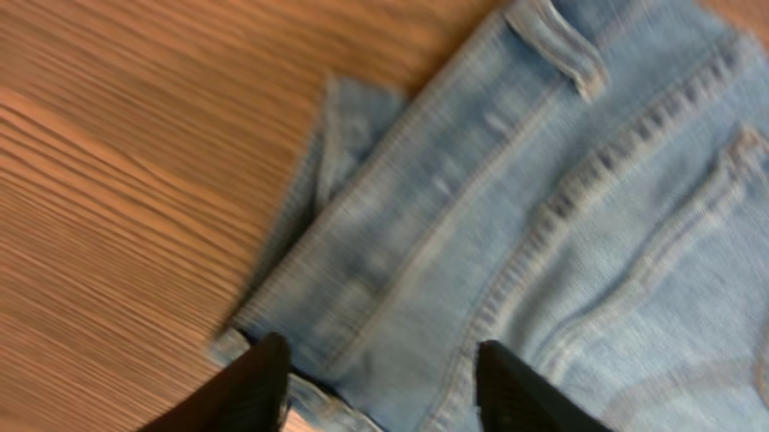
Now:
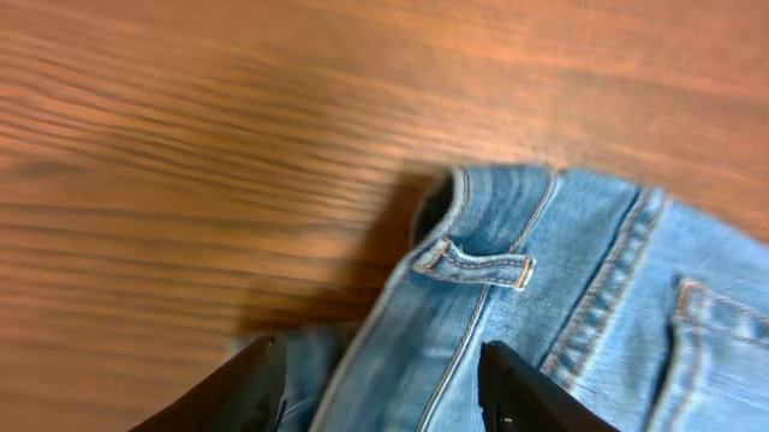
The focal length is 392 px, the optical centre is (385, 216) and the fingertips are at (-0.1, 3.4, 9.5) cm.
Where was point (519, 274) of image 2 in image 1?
[593, 75]
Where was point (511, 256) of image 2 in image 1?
[593, 50]
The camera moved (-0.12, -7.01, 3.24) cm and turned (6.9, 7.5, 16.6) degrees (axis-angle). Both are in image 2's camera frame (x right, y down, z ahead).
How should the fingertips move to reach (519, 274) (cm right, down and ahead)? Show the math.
Match in image 1: (593, 75)
Lens distortion: small
With the camera's turn undone = (593, 75) rotated by (-6.9, -7.5, -16.6) degrees = (488, 90)
Parallax in y = 90 - 274 = -184 px
Pixels from centre = 90 - 216 = -126 px
Depth = (focal length * move down - pixels from centre * move ahead) / parallax = (392 * (-7.01) - (-126) * 3.24) / (-184) = (-2747.92 - (-408.24)) / (-184) = -2339.68 / (-184) = 12.7 cm
Right of the camera = (x - centre x) * depth / focal length = (519 - 385) * 12.7 / 392 = 4.3 cm
Down from the camera = (y - centre y) * depth / focal length = (274 - 216) * 12.7 / 392 = 1.9 cm
From the fingertips = (right, down, depth) - fingertips = (4.3, 1.9, 12.7) - (-0.1, 3.4, 9.5) = (4.4, -1.5, 3.2) cm
Would closing now pinch that exact spot? no
